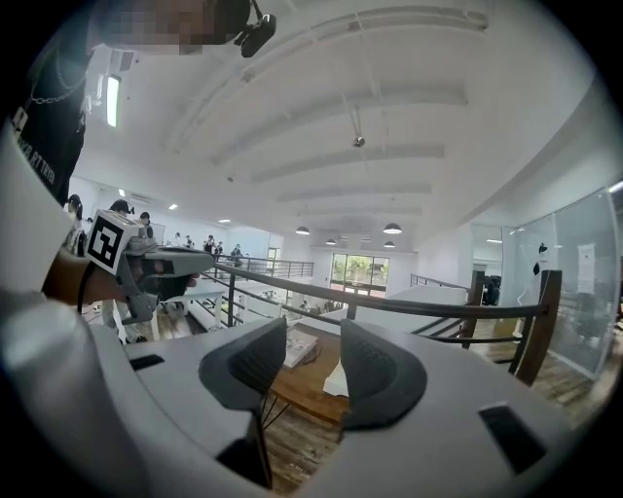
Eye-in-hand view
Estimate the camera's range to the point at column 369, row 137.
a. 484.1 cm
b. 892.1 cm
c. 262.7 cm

c

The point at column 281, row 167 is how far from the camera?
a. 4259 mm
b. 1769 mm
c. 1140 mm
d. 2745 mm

a

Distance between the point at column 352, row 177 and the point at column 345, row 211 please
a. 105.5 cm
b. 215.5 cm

b

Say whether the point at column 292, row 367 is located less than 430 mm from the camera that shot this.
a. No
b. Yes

a

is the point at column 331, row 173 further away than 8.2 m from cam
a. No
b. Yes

a

